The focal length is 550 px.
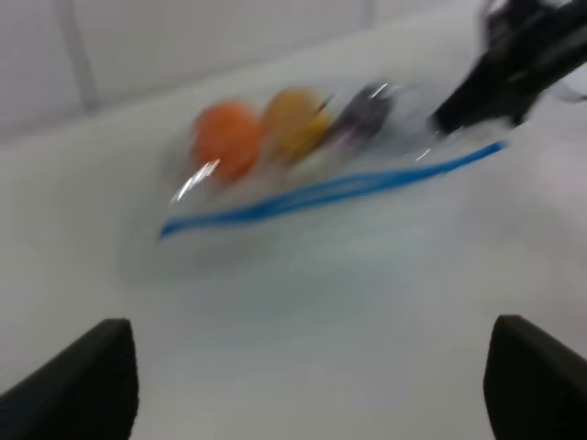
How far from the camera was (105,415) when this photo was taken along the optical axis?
0.107m

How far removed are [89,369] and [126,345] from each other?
0.059 ft

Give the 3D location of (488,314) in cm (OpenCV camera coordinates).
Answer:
(13.6, 6.6, 40.2)

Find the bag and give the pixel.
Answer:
[304,157]

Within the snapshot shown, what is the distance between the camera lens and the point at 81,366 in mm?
98

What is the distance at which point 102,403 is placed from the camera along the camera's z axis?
4.15 inches

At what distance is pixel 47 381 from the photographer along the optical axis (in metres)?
0.094

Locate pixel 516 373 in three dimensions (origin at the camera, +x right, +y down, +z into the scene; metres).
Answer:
(0.042, 0.029, 0.107)

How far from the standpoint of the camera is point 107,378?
107 millimetres

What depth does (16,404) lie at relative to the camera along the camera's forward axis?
0.087 m

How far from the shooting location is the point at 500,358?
115 mm

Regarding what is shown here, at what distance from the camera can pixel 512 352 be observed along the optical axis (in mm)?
109
